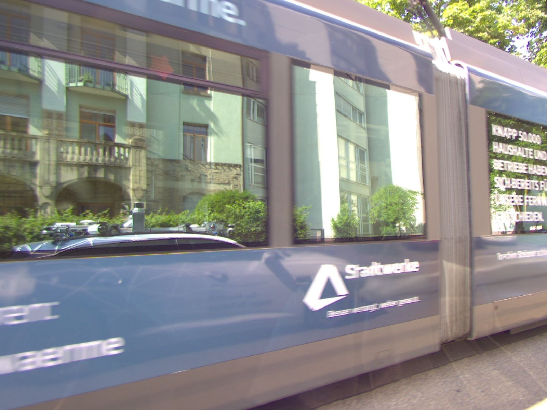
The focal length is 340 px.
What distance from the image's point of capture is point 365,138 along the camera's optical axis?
2.80m

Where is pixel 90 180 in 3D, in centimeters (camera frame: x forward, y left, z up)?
(199, 104, 13)

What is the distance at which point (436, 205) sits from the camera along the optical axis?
2966 millimetres

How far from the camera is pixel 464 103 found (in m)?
3.35

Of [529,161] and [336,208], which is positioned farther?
[529,161]

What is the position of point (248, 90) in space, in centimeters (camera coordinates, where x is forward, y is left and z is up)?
(225, 16, 73)

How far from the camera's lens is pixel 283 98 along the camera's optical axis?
231cm

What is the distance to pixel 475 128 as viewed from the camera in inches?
129

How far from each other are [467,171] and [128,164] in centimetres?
378

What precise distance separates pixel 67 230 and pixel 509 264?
3996mm

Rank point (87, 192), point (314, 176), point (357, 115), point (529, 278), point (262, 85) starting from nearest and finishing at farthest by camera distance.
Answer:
point (87, 192)
point (262, 85)
point (314, 176)
point (357, 115)
point (529, 278)

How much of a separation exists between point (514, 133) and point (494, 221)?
40.9 inches

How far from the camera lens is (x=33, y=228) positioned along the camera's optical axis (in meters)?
1.67

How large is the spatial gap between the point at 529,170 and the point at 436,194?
66.8 inches

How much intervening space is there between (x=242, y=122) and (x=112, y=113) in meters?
1.54

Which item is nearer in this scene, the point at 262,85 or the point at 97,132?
the point at 262,85

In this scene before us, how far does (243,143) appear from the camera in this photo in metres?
4.83

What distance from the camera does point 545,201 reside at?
3.85 metres

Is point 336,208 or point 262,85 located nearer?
point 262,85

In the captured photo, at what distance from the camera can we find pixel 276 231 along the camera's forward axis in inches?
177

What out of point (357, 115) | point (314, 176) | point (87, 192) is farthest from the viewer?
point (357, 115)

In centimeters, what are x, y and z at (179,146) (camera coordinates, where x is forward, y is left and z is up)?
(443, 120, 73)

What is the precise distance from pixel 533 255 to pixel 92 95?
520 cm
